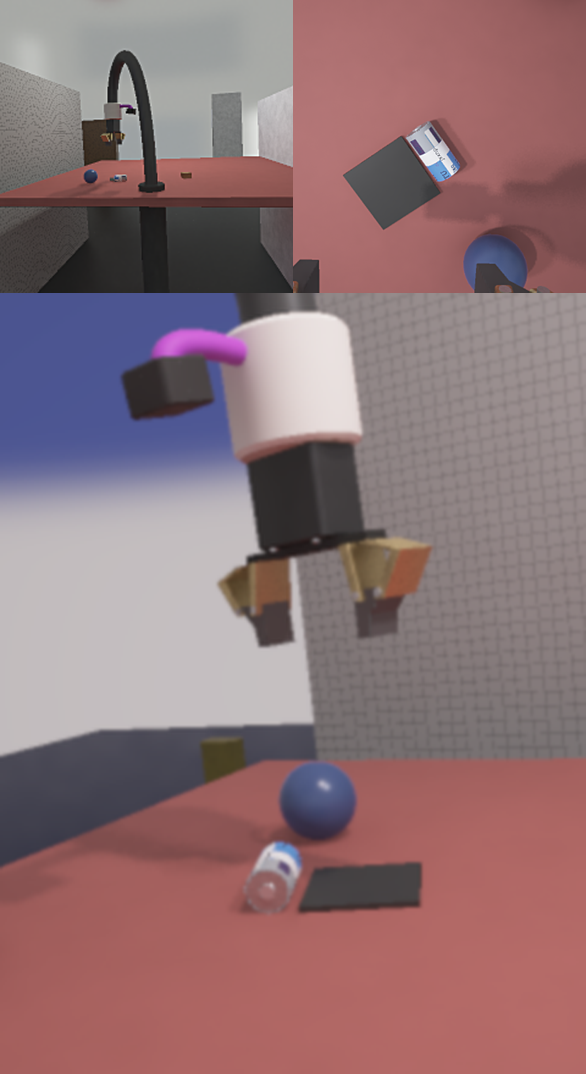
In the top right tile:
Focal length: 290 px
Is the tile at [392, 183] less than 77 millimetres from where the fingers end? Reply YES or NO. NO
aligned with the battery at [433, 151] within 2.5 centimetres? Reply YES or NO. NO
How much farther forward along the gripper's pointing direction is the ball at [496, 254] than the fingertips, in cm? approx. 10.2 centimetres
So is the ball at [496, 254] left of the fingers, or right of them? right
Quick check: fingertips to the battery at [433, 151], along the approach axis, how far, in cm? approx. 12.0 centimetres
